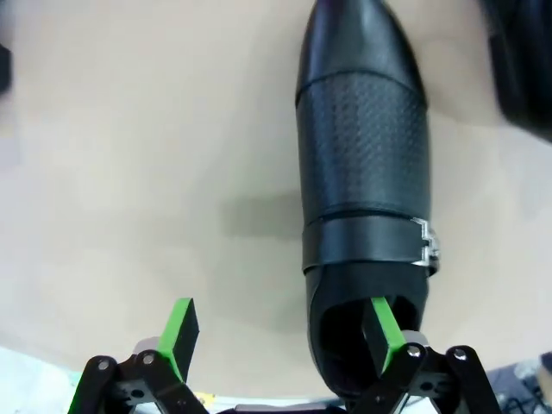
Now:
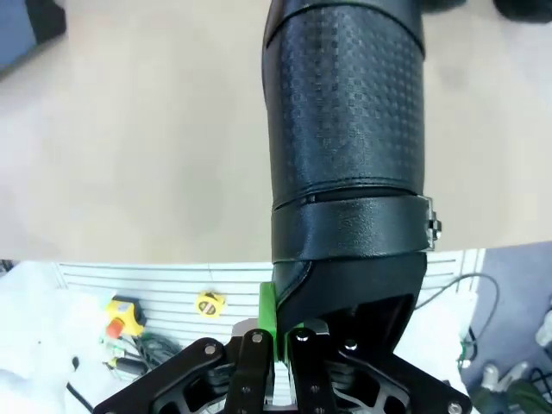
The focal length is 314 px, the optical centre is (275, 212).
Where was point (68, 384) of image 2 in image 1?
out of view
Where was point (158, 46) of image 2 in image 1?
[142, 135]
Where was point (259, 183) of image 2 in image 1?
[284, 329]
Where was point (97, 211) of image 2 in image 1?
[67, 325]
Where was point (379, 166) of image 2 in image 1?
moved
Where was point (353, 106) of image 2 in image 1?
moved
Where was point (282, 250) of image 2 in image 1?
on the gripper
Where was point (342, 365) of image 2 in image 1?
on the gripper
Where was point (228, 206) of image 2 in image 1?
[240, 348]
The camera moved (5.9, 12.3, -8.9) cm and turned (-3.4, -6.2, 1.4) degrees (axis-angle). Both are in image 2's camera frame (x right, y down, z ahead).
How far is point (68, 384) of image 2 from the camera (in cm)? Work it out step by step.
Match in image 1: out of view, so can't triangulate
Estimated depth ≈ 55.6 cm
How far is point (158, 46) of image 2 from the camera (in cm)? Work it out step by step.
Match in image 1: (142, 135)
Lens distortion: too large to triangulate
Estimated depth ≈ 30.9 cm
